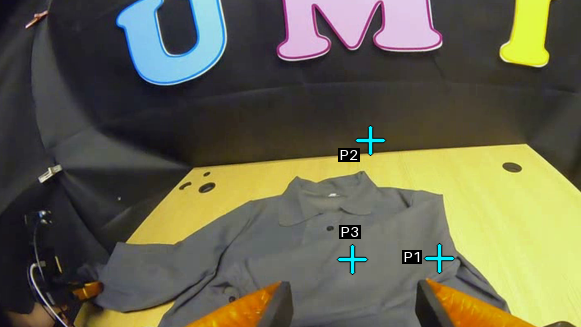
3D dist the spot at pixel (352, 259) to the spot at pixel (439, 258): 134 millimetres
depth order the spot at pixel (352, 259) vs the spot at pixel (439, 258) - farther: the spot at pixel (352, 259)
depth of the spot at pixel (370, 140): 666 millimetres
